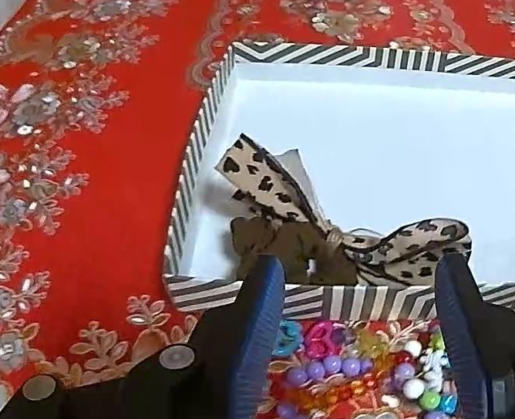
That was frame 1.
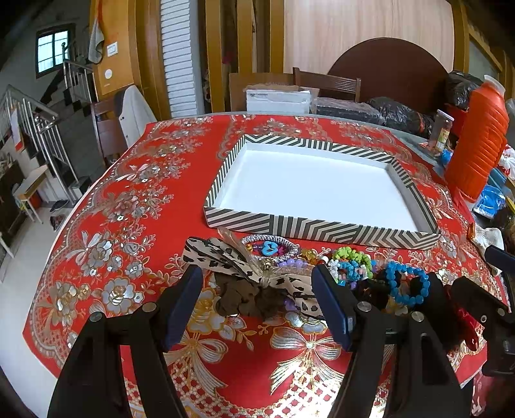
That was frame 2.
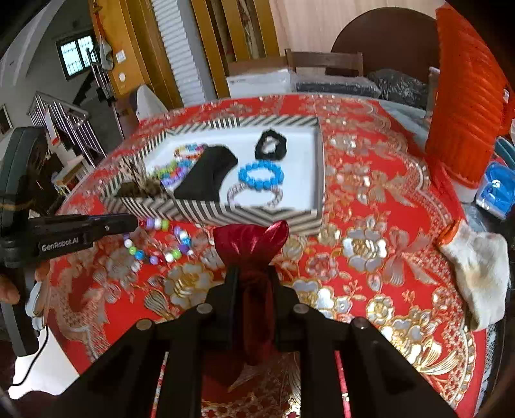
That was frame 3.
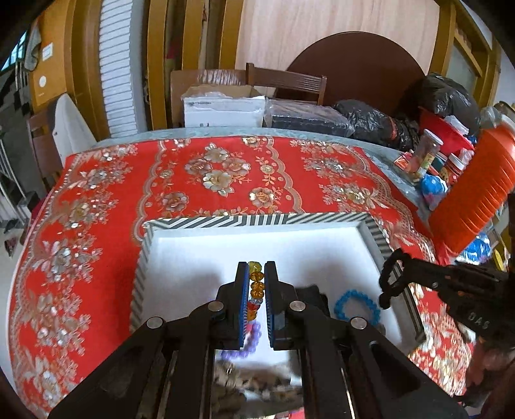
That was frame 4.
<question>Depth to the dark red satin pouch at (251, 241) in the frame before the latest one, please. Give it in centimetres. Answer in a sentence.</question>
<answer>The dark red satin pouch at (251, 241) in the frame before the latest one sits about 13.1 centimetres away.</answer>
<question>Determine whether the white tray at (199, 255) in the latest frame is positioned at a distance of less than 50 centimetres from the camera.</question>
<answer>Yep</answer>
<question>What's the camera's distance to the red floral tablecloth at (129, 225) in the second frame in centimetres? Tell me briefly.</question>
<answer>Roughly 25.5 centimetres from the viewpoint.</answer>
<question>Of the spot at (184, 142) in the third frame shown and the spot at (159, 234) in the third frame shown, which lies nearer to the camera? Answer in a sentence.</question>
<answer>The spot at (159, 234) in the third frame shown is the nearer one.</answer>
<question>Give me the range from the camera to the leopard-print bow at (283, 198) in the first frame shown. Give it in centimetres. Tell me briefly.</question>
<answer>Roughly 25.3 centimetres from the viewpoint.</answer>
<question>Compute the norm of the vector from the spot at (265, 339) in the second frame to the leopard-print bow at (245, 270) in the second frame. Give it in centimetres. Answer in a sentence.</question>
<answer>I'd say 7.0 centimetres.</answer>
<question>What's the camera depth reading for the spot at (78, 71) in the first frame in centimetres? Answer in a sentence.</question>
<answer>I'd estimate 43.5 centimetres.</answer>
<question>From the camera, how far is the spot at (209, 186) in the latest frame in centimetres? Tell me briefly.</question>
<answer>Around 33.8 centimetres.</answer>
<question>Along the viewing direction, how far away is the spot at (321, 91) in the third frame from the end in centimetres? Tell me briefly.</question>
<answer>Depth: 103.8 centimetres.</answer>
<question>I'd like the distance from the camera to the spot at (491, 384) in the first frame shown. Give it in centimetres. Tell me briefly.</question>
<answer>About 7.0 centimetres from the camera.</answer>
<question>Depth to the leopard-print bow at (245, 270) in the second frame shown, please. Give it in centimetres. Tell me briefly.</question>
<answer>15.7 centimetres.</answer>
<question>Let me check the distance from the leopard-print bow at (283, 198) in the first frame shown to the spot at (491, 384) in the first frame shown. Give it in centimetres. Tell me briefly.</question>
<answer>roughly 18.8 centimetres</answer>
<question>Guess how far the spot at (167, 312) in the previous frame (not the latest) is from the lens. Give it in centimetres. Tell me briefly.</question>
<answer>About 15.7 centimetres.</answer>
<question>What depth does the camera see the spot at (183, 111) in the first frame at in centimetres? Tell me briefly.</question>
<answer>About 38.0 centimetres from the camera.</answer>
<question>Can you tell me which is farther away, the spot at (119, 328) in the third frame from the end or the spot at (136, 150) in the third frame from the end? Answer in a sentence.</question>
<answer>The spot at (136, 150) in the third frame from the end is further.</answer>
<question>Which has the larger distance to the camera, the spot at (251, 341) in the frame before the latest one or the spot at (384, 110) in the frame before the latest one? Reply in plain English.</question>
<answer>the spot at (384, 110) in the frame before the latest one</answer>
